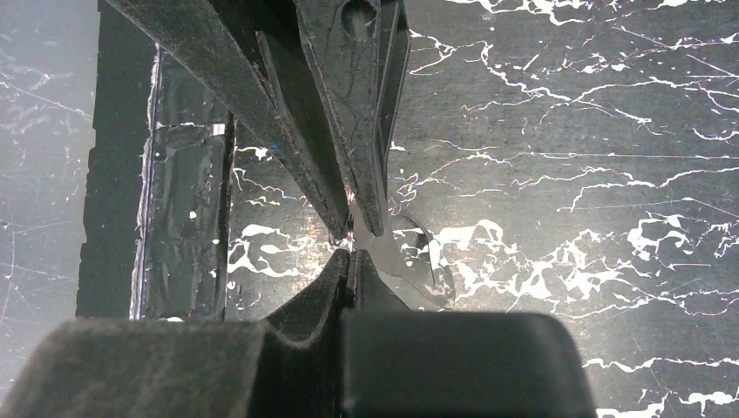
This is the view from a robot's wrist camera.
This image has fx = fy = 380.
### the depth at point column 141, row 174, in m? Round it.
0.31 m.

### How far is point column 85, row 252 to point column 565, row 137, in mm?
400 mm.

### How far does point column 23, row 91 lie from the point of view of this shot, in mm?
332 mm.

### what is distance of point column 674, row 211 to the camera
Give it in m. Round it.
0.28 m.

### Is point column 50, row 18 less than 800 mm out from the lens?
Yes.

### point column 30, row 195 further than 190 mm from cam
Yes.

